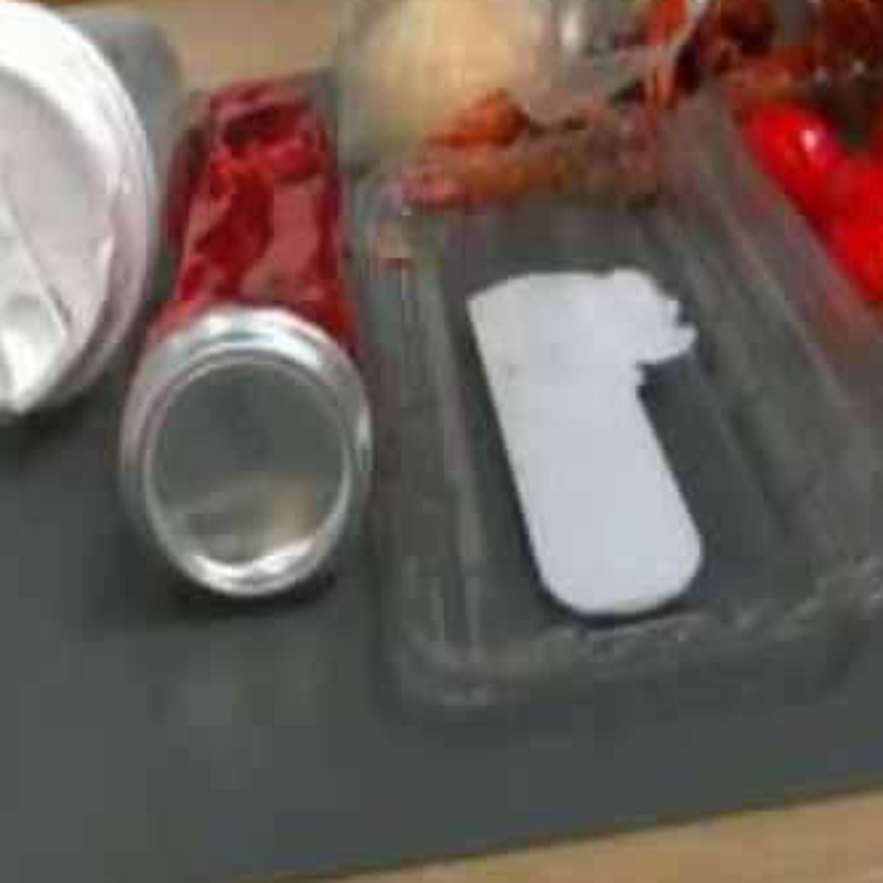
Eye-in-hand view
Input: Could you tell me how far apart the tray at (594,456) and the can at (243,392) really are? Answer in cm. Just the number.
Output: 9.1
Input: Say the depth of the tray at (594,456). Answer in cm. Just the number.
Output: 31.3
Input: Along the viewing direction, how far away is the can at (243,392)? Answer in cm. Just the number.
Output: 27.7
Input: Judging by the image, how wide do you think the can at (243,392) is? Answer in cm. Just the number.
Output: 5.4
